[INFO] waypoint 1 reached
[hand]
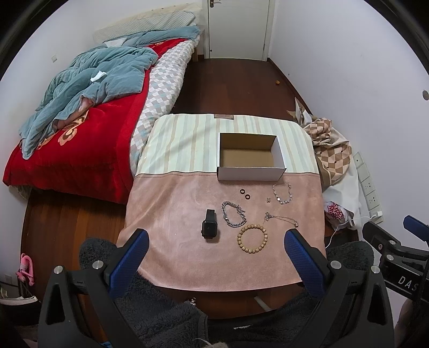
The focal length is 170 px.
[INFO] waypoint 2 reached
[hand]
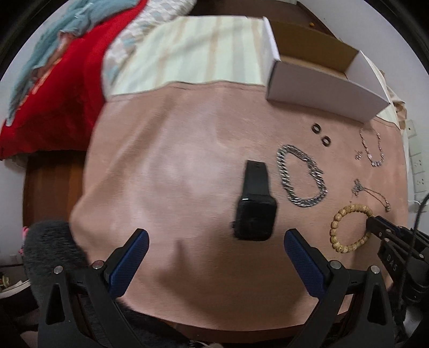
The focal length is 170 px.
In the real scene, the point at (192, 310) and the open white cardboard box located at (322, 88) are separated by 30 cm, point to point.
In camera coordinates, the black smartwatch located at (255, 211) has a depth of 12 cm.
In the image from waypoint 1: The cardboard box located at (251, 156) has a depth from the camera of 50 cm.
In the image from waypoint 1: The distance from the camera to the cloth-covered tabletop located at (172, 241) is 38 cm.
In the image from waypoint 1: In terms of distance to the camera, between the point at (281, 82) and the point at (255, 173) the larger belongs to the point at (281, 82).
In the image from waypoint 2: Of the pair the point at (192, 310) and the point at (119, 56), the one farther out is the point at (119, 56).
